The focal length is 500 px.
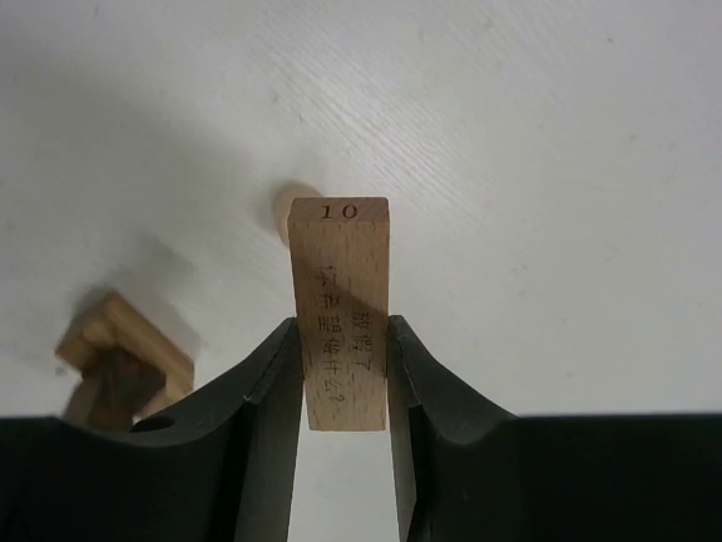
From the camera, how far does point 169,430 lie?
6.9cm

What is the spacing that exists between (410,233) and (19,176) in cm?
19.3

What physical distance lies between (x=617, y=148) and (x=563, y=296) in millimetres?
100

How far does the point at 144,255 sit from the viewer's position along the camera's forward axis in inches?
9.70

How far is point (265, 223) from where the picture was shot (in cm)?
25.8

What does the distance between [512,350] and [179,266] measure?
219 mm

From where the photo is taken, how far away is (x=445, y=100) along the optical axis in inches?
10.29

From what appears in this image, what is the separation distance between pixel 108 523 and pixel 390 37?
0.806 ft

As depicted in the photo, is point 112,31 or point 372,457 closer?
point 112,31

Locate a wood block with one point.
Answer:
(340, 310)

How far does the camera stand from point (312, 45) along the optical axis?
234 mm

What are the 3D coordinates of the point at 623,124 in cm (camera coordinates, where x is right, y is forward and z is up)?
(16.0, 29.8, 8.9)

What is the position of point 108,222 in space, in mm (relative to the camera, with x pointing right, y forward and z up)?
(-121, 236, 23)

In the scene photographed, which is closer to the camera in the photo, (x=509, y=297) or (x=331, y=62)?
(x=331, y=62)

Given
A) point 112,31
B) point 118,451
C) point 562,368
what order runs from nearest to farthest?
point 118,451
point 112,31
point 562,368

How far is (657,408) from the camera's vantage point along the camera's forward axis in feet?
1.321

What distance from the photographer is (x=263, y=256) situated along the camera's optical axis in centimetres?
26.4

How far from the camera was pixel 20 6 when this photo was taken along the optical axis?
19.8 cm
